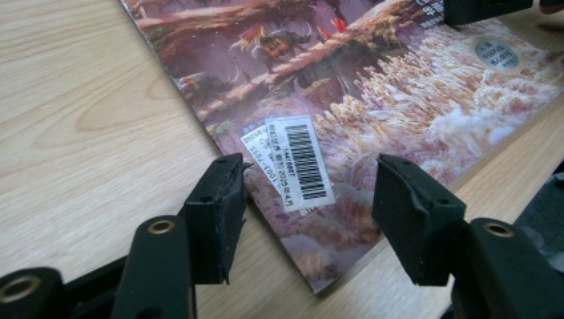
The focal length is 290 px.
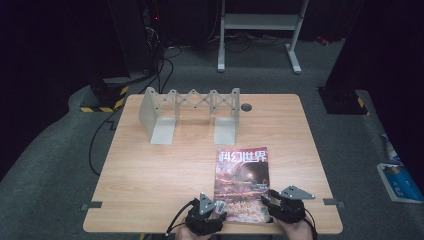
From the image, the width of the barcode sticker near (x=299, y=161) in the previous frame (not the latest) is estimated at 17 millimetres.
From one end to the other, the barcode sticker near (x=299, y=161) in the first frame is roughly 34 millimetres.
